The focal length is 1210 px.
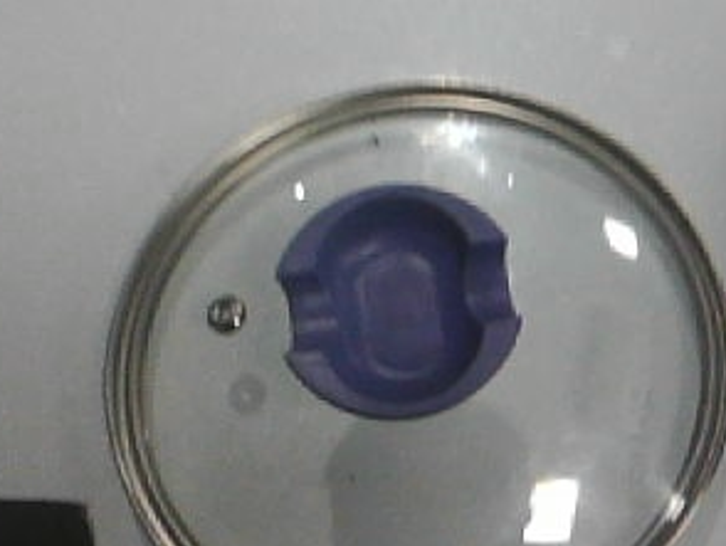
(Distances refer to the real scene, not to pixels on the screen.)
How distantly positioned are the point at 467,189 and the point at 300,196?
50mm

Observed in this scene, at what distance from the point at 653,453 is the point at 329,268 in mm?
103

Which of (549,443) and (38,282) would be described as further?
(38,282)

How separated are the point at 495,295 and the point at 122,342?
11.6cm

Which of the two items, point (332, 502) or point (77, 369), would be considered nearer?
point (332, 502)

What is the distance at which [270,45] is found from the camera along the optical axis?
1.272ft

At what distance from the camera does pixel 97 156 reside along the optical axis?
380 mm

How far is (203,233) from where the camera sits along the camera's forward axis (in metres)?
0.363

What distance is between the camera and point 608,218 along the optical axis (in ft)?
1.144

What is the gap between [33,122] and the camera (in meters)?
0.388

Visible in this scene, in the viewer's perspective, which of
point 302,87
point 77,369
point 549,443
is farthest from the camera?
point 302,87

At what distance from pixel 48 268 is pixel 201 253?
4.6 centimetres

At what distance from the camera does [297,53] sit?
38.5 centimetres

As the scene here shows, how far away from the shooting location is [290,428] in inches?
13.28

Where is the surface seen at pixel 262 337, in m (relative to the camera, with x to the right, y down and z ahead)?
(-0.028, 0.018, 0.349)

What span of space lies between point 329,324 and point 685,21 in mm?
163

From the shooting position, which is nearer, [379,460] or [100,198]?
[379,460]

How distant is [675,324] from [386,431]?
0.086m

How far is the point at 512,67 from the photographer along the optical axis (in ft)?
1.226

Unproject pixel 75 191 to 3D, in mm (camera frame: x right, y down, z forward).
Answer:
(-86, -24, 377)

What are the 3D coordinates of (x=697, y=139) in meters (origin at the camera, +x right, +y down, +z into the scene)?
(0.100, -0.040, 0.356)

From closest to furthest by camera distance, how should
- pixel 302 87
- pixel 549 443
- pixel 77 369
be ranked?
pixel 549 443, pixel 77 369, pixel 302 87

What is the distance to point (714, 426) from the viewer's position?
12.51 inches
